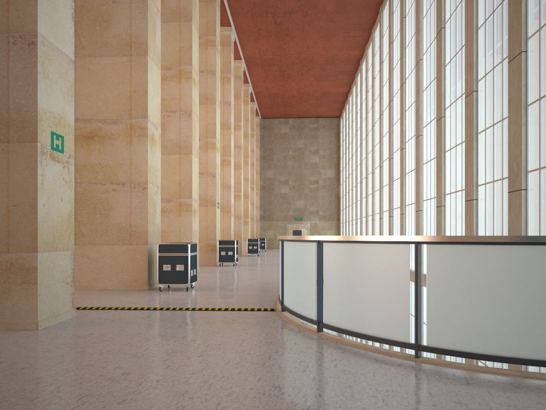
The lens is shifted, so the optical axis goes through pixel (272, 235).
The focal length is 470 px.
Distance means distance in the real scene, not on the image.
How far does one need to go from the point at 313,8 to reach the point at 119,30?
2052 centimetres

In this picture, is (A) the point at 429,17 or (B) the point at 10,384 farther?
(A) the point at 429,17

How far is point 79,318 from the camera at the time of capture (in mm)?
10051

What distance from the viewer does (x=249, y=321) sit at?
386 inches

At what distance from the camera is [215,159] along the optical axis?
28626 millimetres

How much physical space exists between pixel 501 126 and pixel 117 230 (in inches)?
481

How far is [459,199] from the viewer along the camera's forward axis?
55.9 feet

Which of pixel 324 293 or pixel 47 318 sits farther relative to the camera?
pixel 47 318

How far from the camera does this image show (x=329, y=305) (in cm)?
825

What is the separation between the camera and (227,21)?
34.3m

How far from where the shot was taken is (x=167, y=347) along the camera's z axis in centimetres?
746

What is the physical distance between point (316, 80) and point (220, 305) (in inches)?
1569

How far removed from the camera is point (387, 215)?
30305mm

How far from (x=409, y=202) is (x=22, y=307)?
19878mm

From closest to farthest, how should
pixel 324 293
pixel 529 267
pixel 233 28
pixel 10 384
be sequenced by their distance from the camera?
pixel 10 384, pixel 529 267, pixel 324 293, pixel 233 28

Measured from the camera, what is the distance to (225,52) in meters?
35.2

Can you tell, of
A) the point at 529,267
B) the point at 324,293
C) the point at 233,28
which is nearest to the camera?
the point at 529,267

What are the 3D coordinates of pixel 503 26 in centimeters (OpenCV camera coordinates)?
(654, -593, 1338)

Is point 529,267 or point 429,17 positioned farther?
point 429,17

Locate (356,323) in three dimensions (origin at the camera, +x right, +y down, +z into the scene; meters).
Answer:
(1.35, 1.41, 7.64)

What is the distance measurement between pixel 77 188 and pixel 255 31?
25.3m

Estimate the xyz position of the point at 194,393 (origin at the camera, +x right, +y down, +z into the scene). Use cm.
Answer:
(-88, 177, 531)

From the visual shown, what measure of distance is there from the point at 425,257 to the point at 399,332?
15337 millimetres
